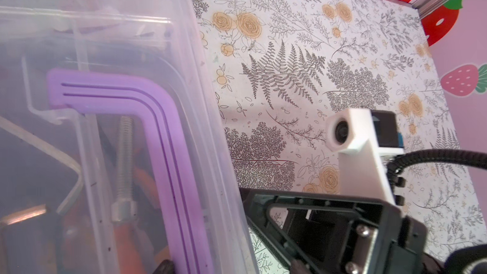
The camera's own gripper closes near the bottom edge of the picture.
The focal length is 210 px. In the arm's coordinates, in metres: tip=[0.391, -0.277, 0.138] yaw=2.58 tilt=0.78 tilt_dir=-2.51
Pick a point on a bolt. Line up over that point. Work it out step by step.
Bolt: at (353, 269)
Where the gripper would land: (187, 238)
Error right in the image ~ 0.071 m
Error up in the image ~ -0.005 m
Image right, in the arm's axes = (cos(yaw), sin(yaw)) = (cos(2.58), sin(2.58)) = (-0.846, 0.533)
Image up, in the arm's axes = (-sin(yaw), cos(yaw)) = (-0.533, -0.846)
Move = error right * image right + error up * image up = 0.071 * (-0.846, 0.533) + (-0.005) * (-0.533, -0.846) = (-0.057, 0.042) m
New position = tip + move = (0.391, -0.277) + (-0.057, 0.042) = (0.334, -0.235) m
Length of the move = sqrt((-0.057)**2 + 0.042**2) = 0.071 m
Lined up before the move (within 0.02 m)? 0.071 >= 0.02, so no
